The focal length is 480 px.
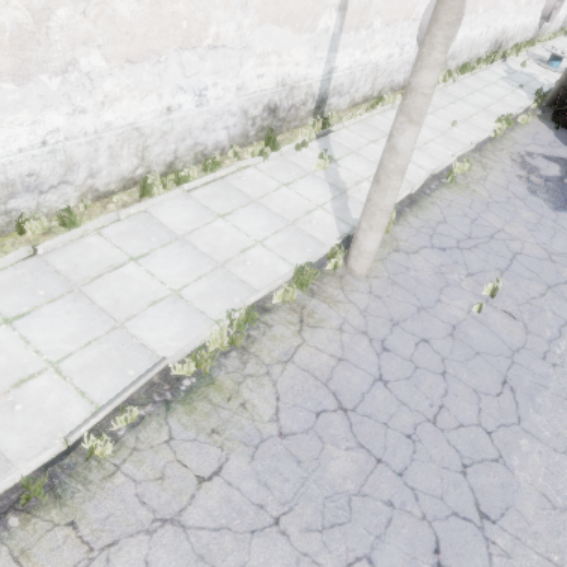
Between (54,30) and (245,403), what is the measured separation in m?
5.87

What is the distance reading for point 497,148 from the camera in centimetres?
1484

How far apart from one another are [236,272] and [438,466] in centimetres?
445

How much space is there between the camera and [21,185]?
26.4 ft

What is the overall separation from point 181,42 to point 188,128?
70.6 inches

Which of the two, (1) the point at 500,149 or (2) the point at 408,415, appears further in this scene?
(1) the point at 500,149

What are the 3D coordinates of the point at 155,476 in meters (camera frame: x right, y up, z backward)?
(-1.41, -2.17, -5.93)

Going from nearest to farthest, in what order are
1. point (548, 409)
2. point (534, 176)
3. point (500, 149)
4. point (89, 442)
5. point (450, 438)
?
point (89, 442) → point (450, 438) → point (548, 409) → point (534, 176) → point (500, 149)

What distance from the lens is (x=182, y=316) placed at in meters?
7.64

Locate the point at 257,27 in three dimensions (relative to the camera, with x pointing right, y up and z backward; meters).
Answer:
(-0.51, 5.39, -9.85)

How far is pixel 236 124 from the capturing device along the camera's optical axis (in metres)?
11.1

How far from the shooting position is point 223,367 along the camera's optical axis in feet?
23.4

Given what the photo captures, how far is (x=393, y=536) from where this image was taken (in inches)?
228

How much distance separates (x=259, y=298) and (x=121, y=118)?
13.2 feet

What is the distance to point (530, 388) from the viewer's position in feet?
25.2

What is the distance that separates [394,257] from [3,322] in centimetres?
664

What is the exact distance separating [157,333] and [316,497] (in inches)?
126

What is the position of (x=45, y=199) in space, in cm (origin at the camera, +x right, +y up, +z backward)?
(-392, 145, -853)

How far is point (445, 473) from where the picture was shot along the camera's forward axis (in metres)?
6.44

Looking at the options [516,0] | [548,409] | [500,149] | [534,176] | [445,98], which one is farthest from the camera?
[516,0]

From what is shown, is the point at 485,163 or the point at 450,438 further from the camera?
the point at 485,163

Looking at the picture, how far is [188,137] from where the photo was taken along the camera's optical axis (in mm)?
10208

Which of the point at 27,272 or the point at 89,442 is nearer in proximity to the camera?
the point at 89,442
